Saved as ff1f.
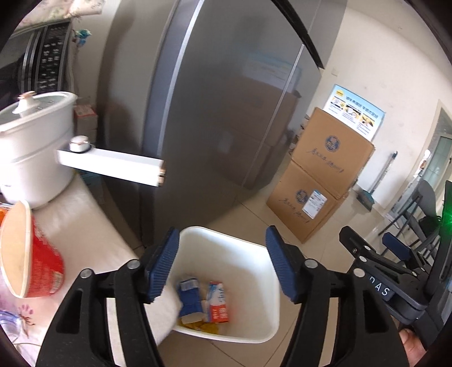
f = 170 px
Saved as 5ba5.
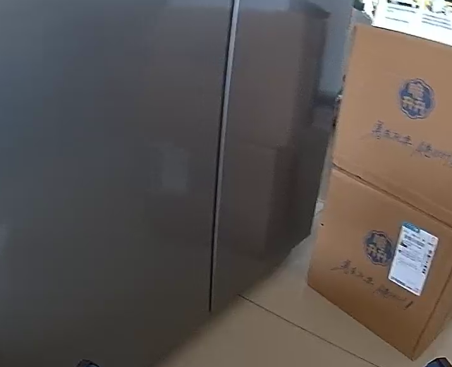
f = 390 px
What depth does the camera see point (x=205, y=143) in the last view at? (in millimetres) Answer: Around 555mm.
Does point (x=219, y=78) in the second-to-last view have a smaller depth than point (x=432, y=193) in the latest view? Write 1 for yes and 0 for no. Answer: 1
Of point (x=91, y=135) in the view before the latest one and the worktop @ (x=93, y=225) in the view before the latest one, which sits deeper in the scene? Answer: Point (x=91, y=135) in the view before the latest one.
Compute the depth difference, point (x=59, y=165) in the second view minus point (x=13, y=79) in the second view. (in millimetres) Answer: Around 68mm.
